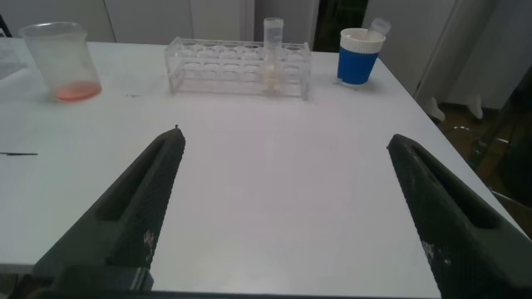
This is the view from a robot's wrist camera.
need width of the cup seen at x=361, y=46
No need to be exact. Maybe 6 centimeters.
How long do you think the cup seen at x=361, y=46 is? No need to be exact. 10 centimeters, roughly.
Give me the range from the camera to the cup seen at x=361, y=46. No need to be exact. Looks like 46 centimeters.
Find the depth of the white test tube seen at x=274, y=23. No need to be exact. Somewhere near 42 centimeters.
